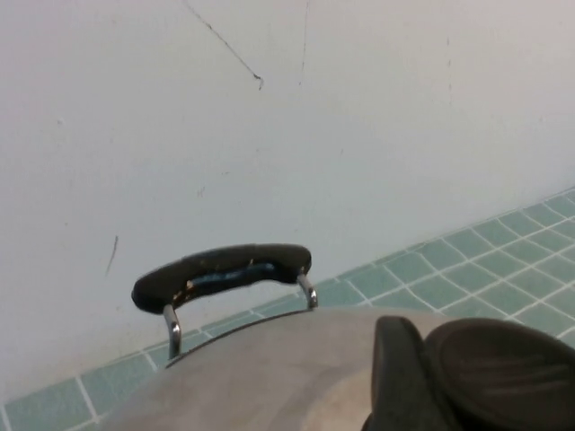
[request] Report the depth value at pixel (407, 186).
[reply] 498 millimeters
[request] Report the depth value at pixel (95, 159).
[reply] 324 millimeters
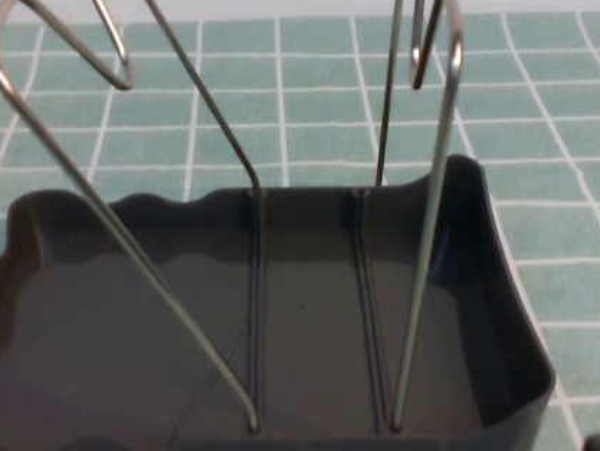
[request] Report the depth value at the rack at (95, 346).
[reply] 426 millimeters
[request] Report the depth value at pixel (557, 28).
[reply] 703 millimeters
